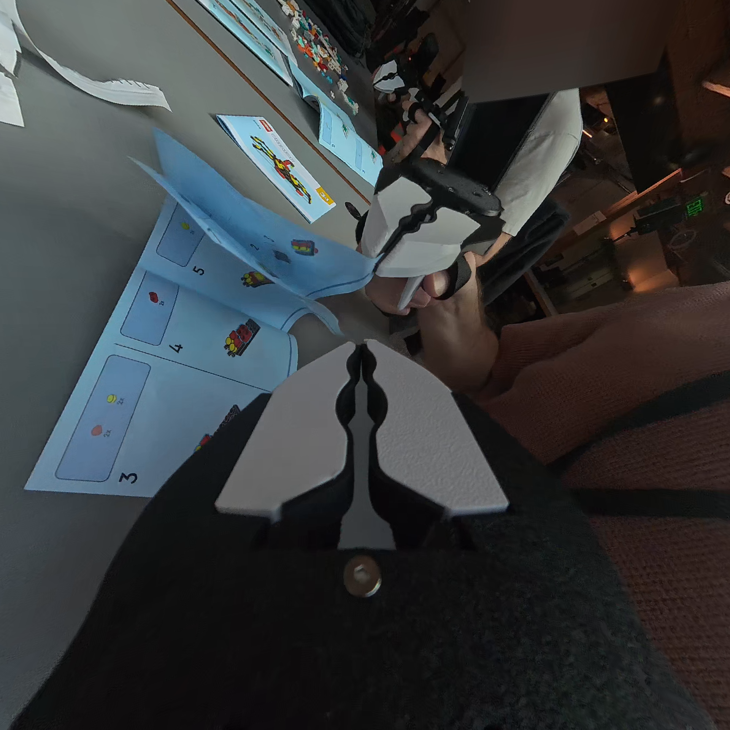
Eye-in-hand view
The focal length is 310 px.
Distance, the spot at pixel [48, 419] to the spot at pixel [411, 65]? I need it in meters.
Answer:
1.00 meters
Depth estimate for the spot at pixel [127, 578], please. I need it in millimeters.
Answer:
52 millimeters
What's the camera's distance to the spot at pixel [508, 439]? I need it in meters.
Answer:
0.08 meters
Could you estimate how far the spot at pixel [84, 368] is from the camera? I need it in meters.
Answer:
0.14 meters
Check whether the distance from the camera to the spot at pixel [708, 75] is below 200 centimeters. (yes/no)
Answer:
No
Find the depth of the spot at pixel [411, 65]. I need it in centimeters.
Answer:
74 centimeters
